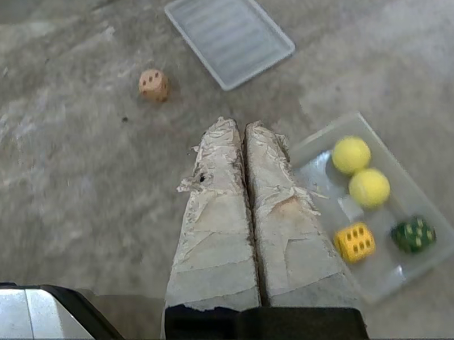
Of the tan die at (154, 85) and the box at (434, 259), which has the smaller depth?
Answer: Closer: the box
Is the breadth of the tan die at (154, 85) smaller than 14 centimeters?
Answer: Yes
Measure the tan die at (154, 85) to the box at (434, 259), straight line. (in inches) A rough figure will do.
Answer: ~23 inches
